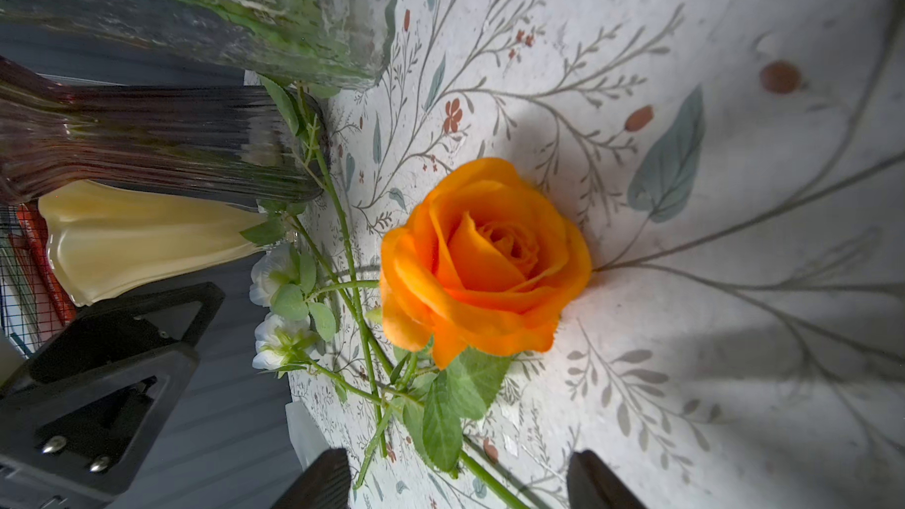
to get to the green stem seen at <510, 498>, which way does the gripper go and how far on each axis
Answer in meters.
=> right 0.02, down 0.08 and forward 0.04
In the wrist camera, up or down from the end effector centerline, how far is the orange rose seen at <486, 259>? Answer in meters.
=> up 0.05
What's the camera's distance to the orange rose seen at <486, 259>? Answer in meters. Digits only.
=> 0.10
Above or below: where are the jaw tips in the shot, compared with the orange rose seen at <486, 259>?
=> below
